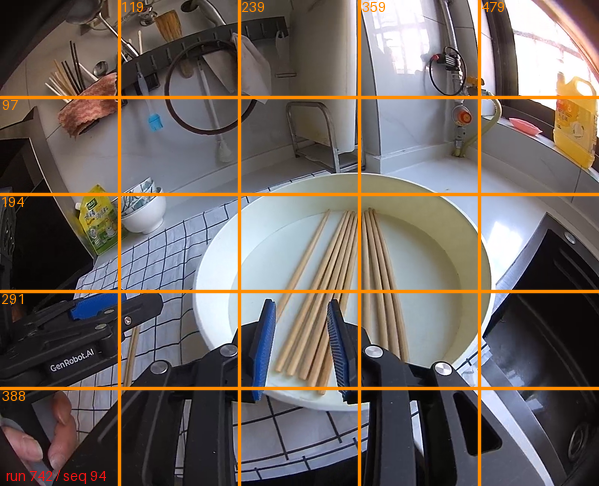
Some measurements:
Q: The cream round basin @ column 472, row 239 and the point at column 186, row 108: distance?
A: 0.623 meters.
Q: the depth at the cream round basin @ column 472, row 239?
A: 0.184 meters.
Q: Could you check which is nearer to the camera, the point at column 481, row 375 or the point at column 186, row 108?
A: The point at column 481, row 375.
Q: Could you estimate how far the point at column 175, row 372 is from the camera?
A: 0.066 meters.
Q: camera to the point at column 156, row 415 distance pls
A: 0.044 meters.
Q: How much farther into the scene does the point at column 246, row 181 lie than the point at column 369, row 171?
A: 0.080 meters.
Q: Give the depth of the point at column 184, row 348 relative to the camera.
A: 0.229 meters.
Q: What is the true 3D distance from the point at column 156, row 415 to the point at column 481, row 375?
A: 0.248 meters.
